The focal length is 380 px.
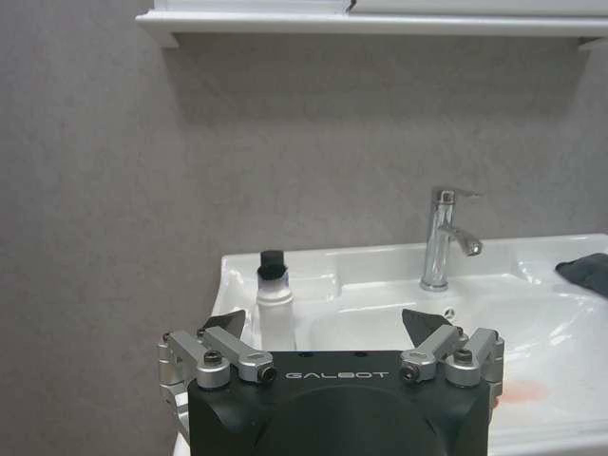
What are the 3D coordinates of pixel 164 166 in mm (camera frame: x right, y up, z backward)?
(-256, 119, -667)

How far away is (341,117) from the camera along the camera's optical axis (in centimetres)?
68.2

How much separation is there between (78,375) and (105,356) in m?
0.071

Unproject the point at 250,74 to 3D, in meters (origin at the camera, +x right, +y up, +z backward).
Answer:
(-0.100, 0.275, -0.646)

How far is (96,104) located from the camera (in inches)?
24.96

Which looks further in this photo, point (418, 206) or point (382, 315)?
point (418, 206)

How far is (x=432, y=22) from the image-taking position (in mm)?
552

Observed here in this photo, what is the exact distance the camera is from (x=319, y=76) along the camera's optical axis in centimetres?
66.1

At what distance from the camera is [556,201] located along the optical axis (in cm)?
78.2

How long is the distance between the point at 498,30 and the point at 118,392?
957 mm

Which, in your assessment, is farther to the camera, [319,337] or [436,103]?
[436,103]

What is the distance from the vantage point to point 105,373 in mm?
750

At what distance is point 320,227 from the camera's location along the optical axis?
727 millimetres

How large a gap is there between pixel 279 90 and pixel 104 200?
37.1 centimetres

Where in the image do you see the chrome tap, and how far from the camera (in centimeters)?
(442, 237), 67.0 centimeters

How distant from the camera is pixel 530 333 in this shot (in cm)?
66.1

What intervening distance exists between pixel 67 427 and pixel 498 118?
106.7 centimetres
